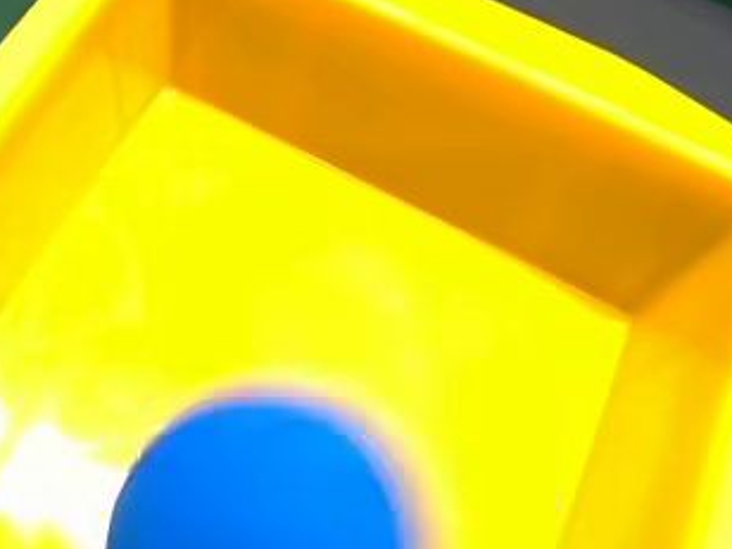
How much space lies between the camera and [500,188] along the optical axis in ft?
0.588

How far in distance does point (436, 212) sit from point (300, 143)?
0.115 feet

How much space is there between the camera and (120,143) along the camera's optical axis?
0.605 feet

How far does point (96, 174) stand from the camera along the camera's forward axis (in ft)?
0.594

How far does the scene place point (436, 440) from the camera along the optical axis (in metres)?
0.179

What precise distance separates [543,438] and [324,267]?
5.7 cm

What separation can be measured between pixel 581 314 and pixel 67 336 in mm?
112

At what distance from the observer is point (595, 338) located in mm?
192

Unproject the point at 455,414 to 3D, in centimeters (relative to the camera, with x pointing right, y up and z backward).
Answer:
(1.8, -2.9, -18.1)

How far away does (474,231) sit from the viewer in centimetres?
19.3

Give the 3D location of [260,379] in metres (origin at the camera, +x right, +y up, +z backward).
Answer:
(-0.022, -0.022, -0.176)

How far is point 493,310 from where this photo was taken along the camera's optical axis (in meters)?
0.190

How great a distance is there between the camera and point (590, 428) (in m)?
0.185

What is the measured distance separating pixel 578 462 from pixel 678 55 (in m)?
0.110

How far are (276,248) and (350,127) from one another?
3.2 centimetres

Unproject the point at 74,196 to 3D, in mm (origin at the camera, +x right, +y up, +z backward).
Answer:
(-64, 17, -175)

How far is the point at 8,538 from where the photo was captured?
0.157 meters
